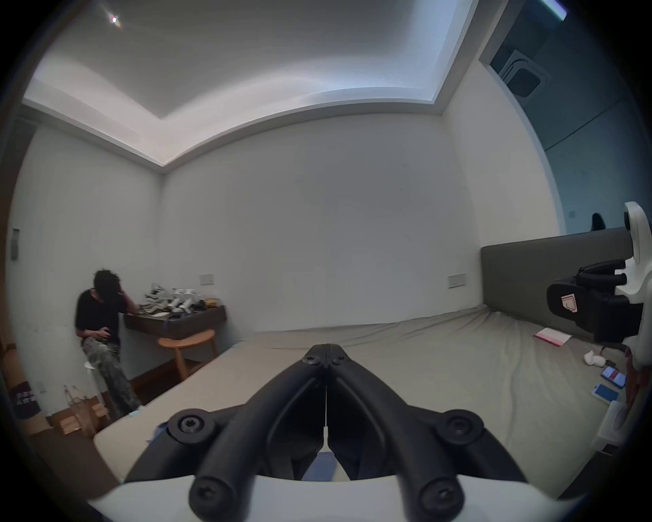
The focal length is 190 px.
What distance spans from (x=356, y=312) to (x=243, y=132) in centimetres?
193.9

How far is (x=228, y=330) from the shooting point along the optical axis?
1.576m

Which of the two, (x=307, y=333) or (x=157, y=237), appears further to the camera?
(x=157, y=237)

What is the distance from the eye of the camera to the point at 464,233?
133.5cm

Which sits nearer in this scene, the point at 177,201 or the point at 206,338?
the point at 206,338

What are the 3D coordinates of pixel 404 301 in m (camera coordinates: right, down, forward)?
(0.603, 0.310, 1.391)

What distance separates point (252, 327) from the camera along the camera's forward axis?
5.054 feet

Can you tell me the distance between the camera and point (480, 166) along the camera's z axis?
1.093m

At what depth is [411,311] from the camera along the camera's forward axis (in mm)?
1382

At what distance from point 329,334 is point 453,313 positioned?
99.3cm

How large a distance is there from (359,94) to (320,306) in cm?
195.8

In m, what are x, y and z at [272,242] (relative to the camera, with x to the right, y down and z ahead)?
(-0.437, -0.159, 1.518)

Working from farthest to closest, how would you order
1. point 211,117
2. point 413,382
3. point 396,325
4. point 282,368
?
point 211,117 > point 396,325 > point 282,368 > point 413,382

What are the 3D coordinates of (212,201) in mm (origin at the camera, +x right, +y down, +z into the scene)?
(-1103, -585, 1602)

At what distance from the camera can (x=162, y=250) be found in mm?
1700

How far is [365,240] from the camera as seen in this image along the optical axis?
4.708ft

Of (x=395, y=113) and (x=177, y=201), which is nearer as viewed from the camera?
(x=395, y=113)

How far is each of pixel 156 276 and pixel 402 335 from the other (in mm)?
2598

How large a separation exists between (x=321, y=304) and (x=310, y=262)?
1.112 ft

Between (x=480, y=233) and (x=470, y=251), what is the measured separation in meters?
0.189

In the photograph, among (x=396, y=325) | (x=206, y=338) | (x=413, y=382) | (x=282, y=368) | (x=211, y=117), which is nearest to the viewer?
(x=413, y=382)

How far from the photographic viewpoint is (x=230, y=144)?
5.232 ft

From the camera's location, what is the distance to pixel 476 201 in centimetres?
126.8
